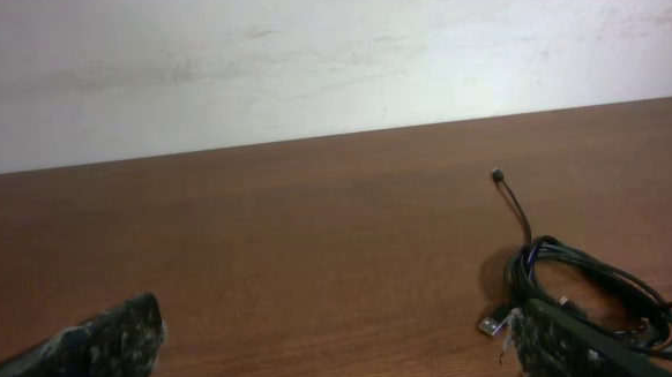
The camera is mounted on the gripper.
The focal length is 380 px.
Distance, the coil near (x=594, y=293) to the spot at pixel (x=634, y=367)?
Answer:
Measured point to point, the coil near (x=594, y=293) and the spot at pixel (x=634, y=367) are 292 millimetres apart.
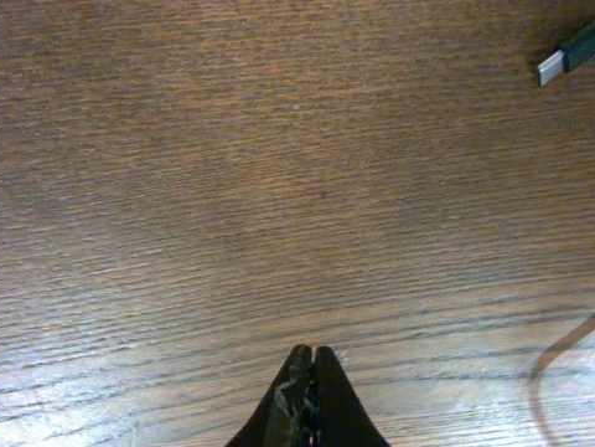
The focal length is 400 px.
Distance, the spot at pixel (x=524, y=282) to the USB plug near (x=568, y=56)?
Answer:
Measured point to point, the spot at pixel (x=524, y=282) and the USB plug near (x=568, y=56) are 69 millimetres apart.
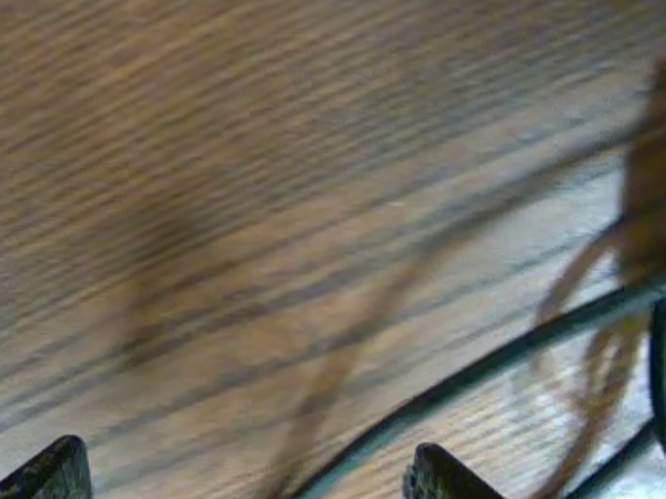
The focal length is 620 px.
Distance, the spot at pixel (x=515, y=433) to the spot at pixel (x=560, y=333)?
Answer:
Measured point to point, the spot at pixel (x=515, y=433) and the spot at pixel (x=560, y=333) are 22 millimetres apart.
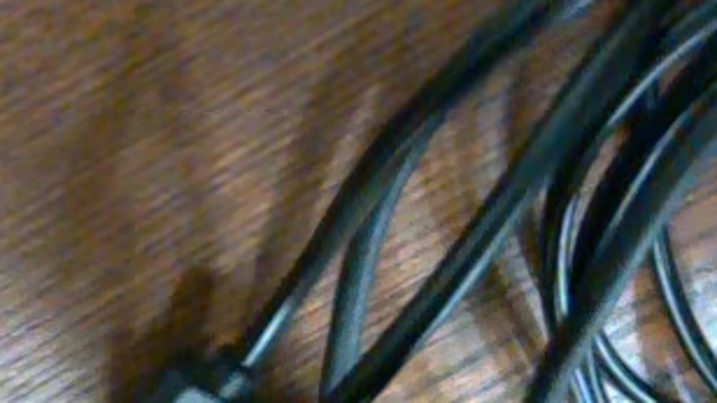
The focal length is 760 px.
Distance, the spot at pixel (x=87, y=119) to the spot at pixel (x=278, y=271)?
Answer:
Measured point to point, the spot at pixel (x=87, y=119) and the spot at pixel (x=278, y=271) are 30 millimetres apart.
